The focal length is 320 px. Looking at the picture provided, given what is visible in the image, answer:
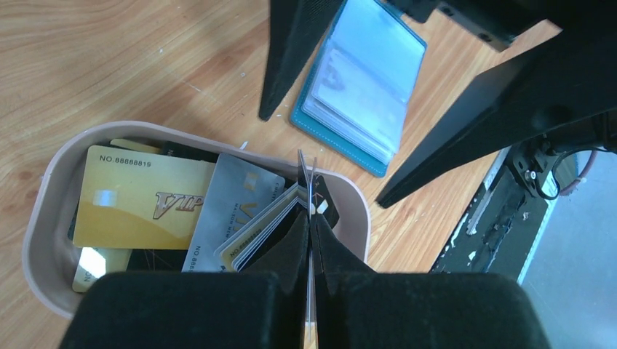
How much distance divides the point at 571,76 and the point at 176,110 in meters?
0.208

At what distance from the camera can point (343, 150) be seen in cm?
26.6

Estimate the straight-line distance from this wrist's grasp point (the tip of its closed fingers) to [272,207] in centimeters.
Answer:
6.3

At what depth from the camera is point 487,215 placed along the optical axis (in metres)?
0.365

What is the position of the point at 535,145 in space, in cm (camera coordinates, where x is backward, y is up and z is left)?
(-40.7, 4.3, -29.1)

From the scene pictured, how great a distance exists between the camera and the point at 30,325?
0.168m

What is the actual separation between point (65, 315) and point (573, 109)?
20.8 centimetres

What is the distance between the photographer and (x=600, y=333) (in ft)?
1.516

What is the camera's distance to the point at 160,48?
8.28 inches

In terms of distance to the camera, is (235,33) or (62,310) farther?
(235,33)

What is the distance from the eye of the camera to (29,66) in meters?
0.177

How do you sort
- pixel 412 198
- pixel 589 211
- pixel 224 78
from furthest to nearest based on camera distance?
pixel 589 211 → pixel 412 198 → pixel 224 78

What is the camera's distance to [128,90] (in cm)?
19.9

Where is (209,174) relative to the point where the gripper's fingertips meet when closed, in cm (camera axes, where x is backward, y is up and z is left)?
(-4.6, 2.1, 6.4)

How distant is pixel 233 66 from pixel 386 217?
0.184m

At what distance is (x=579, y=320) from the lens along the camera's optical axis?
438 mm

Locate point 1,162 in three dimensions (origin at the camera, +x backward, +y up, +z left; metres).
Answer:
(-0.168, 0.008, 0.168)

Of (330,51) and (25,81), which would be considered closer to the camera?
(25,81)

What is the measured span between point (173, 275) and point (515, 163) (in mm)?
440

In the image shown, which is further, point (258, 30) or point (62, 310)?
point (258, 30)

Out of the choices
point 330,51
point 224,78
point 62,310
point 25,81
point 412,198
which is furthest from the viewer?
point 412,198

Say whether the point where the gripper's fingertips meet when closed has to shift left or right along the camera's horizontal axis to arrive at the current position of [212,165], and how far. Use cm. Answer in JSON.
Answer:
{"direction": "left", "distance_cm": 6.3}

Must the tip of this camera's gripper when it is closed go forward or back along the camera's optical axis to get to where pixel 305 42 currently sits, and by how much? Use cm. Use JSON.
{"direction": "back", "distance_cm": 2.3}

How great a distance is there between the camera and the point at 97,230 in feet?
0.538

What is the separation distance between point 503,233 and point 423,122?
0.173 m

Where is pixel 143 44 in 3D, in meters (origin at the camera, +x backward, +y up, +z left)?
(-0.205, 0.088, 0.113)

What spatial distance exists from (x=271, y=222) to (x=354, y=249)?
0.228 ft
